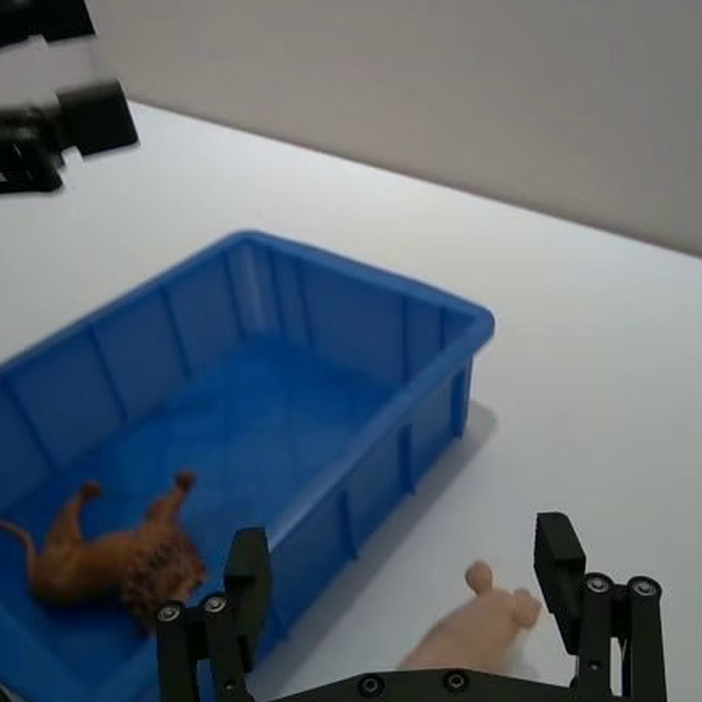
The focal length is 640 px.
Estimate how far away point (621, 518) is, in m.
0.31
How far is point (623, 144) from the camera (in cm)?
48.4
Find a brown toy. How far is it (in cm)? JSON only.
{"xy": [474, 638], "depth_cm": 21.4}
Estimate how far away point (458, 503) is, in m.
0.32
